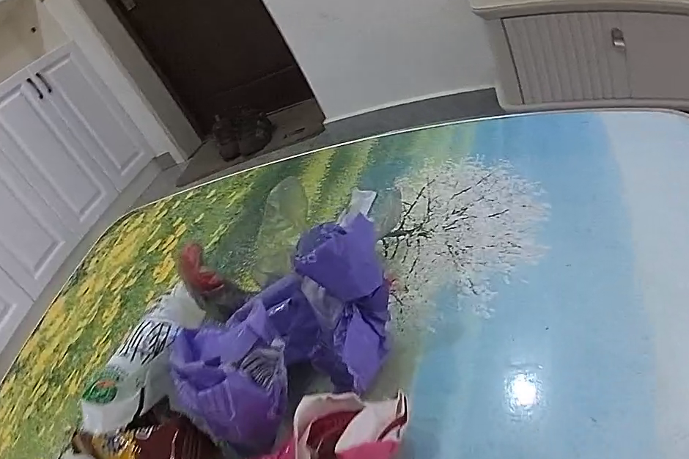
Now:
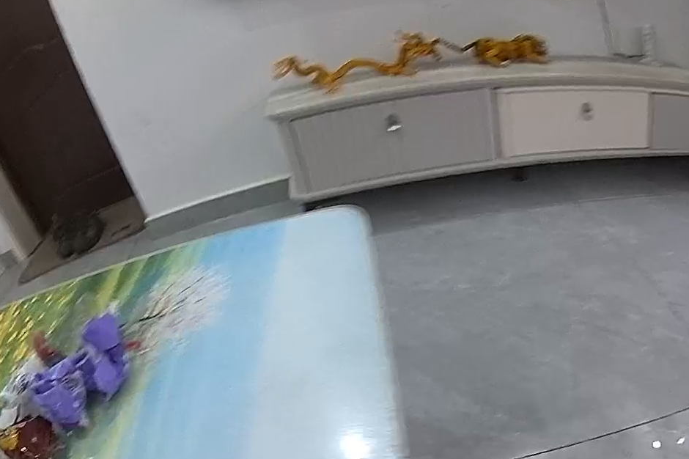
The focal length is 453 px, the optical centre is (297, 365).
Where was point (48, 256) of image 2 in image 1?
[211, 159]
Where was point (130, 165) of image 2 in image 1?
[306, 61]
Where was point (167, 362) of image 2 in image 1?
[458, 323]
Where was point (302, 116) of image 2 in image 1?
[514, 15]
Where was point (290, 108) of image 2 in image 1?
[500, 4]
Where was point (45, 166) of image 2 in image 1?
[205, 67]
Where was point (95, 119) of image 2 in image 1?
[259, 19]
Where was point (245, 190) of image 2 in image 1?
[440, 97]
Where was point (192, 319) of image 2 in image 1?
[493, 243]
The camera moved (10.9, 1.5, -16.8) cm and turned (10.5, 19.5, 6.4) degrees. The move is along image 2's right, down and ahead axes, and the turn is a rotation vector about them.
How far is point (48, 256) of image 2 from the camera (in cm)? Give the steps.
Match in image 1: (211, 159)
Lens distortion: too large to triangulate
Estimated depth ≈ 196.3 cm
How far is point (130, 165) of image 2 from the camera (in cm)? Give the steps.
Match in image 1: (306, 61)
Lens distortion: too large to triangulate
Estimated depth ≈ 145.9 cm
